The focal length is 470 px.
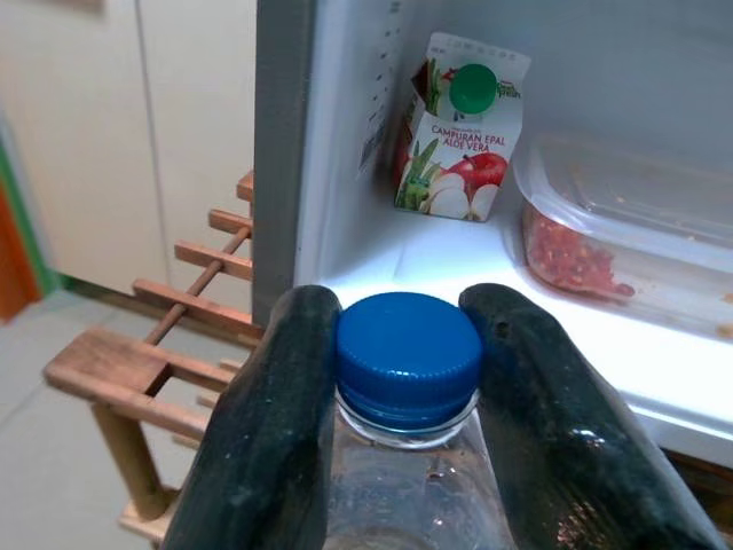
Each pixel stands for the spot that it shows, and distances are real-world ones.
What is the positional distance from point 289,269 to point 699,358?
24.0 centimetres

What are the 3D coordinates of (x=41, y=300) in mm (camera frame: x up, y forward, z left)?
(-70, 1004, 707)

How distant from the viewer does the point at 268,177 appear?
203 mm

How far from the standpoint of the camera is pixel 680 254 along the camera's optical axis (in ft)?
0.838

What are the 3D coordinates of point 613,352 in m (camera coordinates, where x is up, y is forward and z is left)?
(-0.047, 0.259, -0.139)

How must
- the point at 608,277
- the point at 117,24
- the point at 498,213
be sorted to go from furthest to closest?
the point at 117,24
the point at 498,213
the point at 608,277

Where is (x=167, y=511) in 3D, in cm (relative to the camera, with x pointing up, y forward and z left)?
(-18.1, 34.3, 14.8)

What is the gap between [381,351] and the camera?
8.0 cm

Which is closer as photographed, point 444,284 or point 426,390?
point 426,390

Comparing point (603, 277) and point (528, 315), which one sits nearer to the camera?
point (528, 315)

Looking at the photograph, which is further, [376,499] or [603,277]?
[603,277]

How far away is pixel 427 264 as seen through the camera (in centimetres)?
28.6

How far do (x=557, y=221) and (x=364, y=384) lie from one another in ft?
0.698

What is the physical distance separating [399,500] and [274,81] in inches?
5.99

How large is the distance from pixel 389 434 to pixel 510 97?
26.6cm

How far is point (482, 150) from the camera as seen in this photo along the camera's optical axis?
0.971 feet

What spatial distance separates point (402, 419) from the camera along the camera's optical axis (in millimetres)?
79

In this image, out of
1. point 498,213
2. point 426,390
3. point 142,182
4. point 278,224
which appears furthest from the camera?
point 142,182

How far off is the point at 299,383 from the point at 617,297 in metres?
0.267

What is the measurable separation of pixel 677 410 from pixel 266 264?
0.745 ft

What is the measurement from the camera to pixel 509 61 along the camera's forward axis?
0.293 m

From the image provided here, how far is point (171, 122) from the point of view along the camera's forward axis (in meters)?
0.707

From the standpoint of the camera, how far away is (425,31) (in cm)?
30.0
